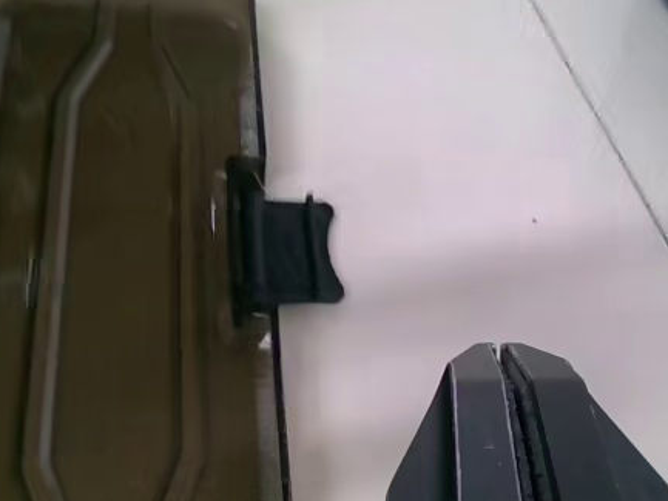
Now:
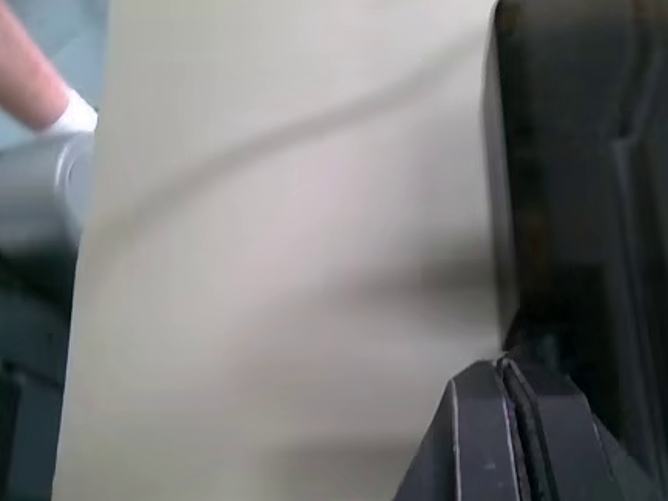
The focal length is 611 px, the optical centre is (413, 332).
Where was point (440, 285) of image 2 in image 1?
out of view
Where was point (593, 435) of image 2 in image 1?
on the gripper
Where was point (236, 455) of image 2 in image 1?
out of view
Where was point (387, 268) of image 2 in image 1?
out of view
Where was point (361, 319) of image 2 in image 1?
out of view
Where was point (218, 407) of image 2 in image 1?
out of view
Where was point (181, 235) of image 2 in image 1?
out of view
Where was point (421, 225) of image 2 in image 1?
out of view
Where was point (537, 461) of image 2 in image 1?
on the gripper
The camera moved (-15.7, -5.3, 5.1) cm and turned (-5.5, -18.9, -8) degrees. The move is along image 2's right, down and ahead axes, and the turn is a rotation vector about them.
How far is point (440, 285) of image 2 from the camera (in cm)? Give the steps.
In image 1: out of view, so can't triangulate
Depth by eye ≈ 14.0 cm
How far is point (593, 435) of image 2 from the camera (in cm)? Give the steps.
In image 1: it moves with the camera, so can't triangulate
Depth by eye ≈ 7.0 cm
